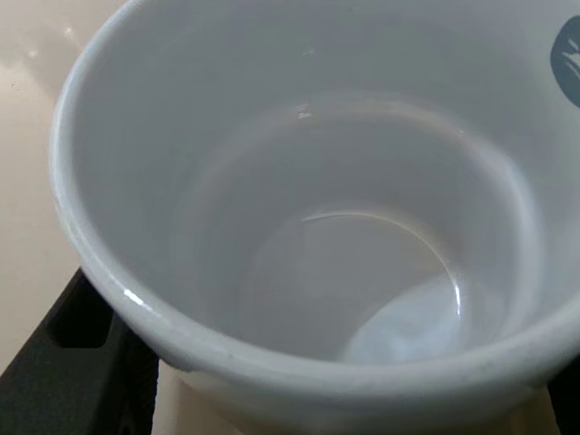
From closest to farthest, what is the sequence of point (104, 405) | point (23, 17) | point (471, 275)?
1. point (104, 405)
2. point (471, 275)
3. point (23, 17)

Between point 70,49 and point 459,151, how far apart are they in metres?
0.17

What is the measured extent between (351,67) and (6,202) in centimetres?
12.2

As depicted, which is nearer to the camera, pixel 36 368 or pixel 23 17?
pixel 36 368

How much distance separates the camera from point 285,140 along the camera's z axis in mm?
125

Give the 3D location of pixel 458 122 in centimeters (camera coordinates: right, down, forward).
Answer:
(3.7, -2.1, 11.5)

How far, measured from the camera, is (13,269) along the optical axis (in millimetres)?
157

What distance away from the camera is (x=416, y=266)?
0.412ft

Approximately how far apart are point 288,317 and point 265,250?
18 mm

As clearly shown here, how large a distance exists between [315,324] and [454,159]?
1.93 inches

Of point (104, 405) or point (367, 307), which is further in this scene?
point (367, 307)

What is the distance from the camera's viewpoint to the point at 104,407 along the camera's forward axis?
0.227ft

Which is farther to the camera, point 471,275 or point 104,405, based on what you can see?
point 471,275

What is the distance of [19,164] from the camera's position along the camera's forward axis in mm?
179

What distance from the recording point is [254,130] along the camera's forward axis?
0.12 m

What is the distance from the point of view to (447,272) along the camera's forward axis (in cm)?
12.3

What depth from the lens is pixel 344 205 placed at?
0.13 metres

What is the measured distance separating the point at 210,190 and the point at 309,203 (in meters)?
0.03

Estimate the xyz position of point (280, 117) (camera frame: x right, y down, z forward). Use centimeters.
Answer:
(-0.2, -2.3, 12.2)

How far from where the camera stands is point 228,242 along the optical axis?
12.4 cm

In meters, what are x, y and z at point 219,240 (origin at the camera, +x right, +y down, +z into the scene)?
(-0.016, 0.005, 0.122)

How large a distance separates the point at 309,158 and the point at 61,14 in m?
0.16

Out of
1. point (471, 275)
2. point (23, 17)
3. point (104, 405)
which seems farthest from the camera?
point (23, 17)
